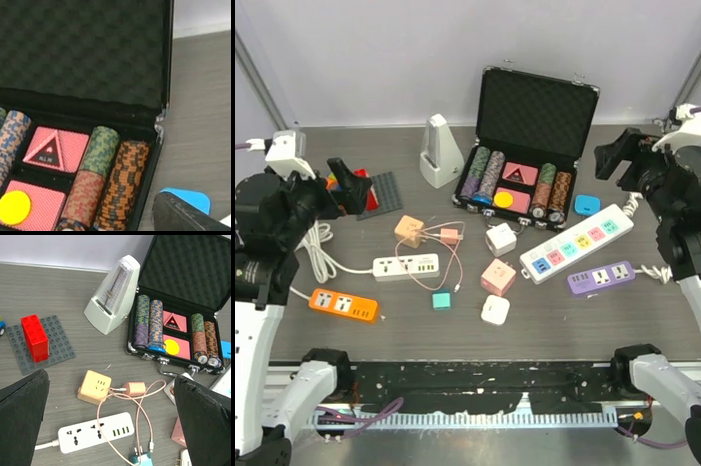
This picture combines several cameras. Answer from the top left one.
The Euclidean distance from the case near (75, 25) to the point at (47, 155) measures 188 millimeters.
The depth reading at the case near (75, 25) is 517 millimeters.
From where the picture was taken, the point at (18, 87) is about 614 millimeters away.
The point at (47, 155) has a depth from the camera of 567 millimeters.
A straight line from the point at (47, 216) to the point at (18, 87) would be 217 millimeters long.
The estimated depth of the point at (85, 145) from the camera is 568 millimeters.
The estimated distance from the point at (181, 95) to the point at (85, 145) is 164 millimeters.
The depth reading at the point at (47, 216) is 508 millimeters.
